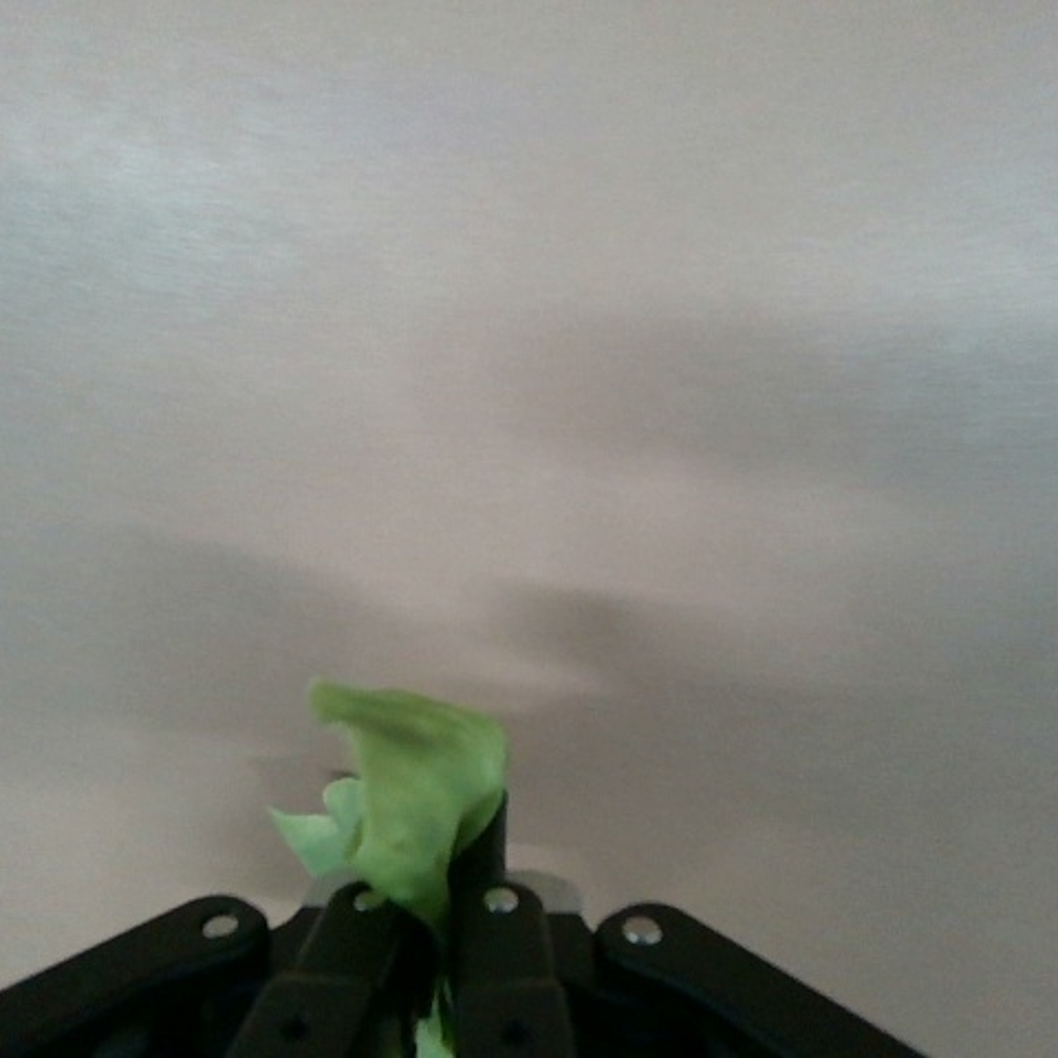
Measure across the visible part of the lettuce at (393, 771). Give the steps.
Actual span ~ 2.7 cm
Edge pixels: (353, 868), (425, 698)
Span in the image = sqrt((425 - 353)**2 + (868 - 698)**2) = 185 px
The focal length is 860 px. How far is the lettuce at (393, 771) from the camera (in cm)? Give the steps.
Distance from the camera = focal length * actual span / span in the image = 860 * 2.7 / 185 = 12.6 cm
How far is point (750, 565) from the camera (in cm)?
19.6
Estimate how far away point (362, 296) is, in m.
0.19
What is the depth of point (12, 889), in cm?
23.2
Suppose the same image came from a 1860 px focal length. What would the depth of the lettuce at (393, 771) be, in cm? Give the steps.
Distance from the camera = focal length * actual span / span in the image = 1860 * 2.7 / 185 = 27.1 cm
